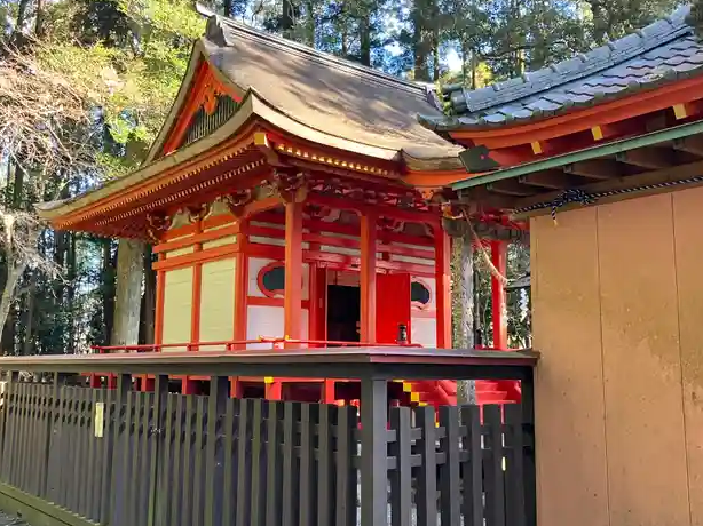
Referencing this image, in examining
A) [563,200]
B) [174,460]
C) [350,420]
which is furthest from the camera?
[174,460]

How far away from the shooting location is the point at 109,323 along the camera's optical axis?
21364mm

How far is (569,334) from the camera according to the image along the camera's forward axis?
3131mm

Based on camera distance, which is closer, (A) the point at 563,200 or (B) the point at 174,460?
(A) the point at 563,200

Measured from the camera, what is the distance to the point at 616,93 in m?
2.75

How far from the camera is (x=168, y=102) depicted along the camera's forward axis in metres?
12.4

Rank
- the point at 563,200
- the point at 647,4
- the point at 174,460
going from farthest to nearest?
1. the point at 647,4
2. the point at 174,460
3. the point at 563,200

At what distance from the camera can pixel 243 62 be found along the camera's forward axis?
8837mm

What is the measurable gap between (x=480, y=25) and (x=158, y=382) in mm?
17071

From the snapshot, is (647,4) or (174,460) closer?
(174,460)

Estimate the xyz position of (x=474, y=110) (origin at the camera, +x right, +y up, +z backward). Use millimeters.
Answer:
(657, 816, -3483)

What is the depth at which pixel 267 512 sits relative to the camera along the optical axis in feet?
10.1

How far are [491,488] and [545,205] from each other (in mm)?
1409

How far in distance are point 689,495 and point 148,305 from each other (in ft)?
61.0

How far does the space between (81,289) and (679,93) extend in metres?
22.8

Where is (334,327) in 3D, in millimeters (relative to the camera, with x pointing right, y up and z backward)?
(-250, -969, -9660)

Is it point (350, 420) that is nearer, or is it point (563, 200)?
point (350, 420)

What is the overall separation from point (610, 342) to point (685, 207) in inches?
26.3

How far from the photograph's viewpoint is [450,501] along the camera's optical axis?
2.77m

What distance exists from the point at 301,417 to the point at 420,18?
18139mm

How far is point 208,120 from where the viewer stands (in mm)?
9316

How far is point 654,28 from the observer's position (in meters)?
3.57

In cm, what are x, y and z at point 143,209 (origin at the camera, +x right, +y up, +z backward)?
(-308, 79, -950)
